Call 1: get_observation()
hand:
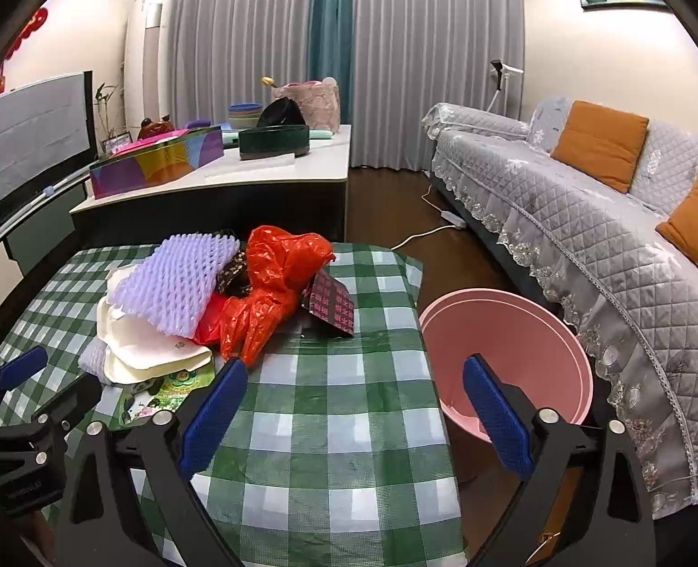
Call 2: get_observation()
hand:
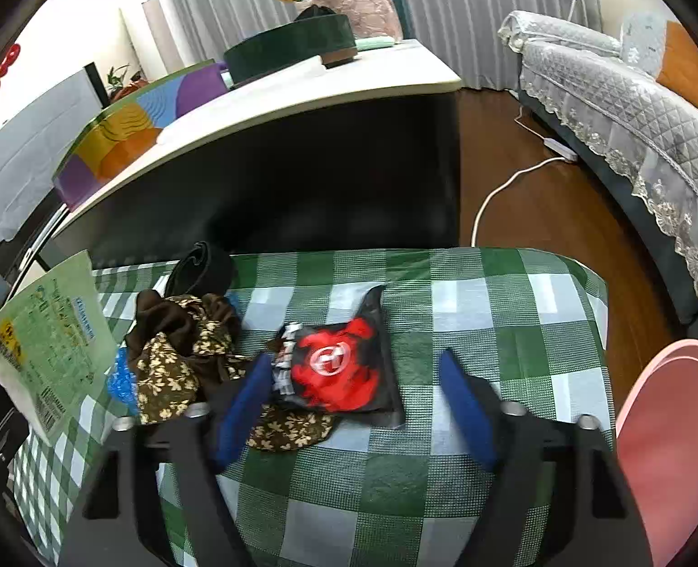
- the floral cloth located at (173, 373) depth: 10.3 cm
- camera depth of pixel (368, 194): 14.5 cm
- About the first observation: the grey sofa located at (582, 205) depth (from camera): 44.9 cm
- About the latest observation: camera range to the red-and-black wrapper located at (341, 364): 11.2 cm
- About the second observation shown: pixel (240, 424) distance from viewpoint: 7.5 cm
